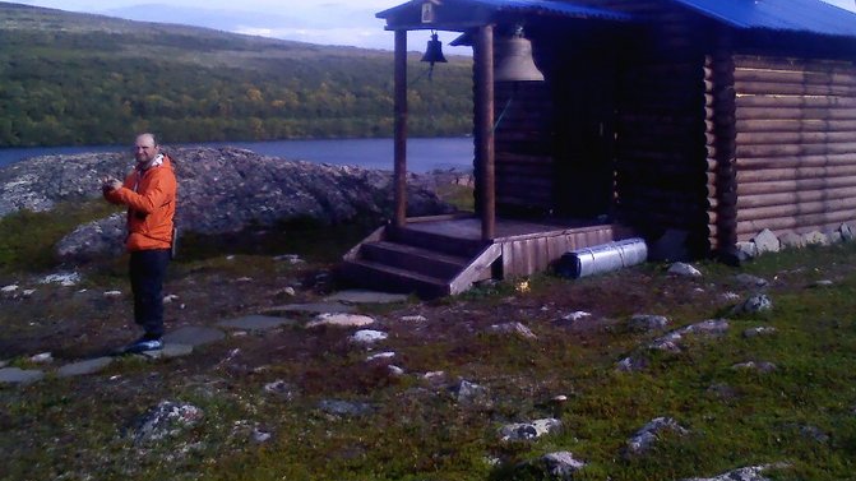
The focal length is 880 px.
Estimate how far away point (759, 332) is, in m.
7.941
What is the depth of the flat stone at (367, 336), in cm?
889.8
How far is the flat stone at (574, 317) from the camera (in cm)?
979.7
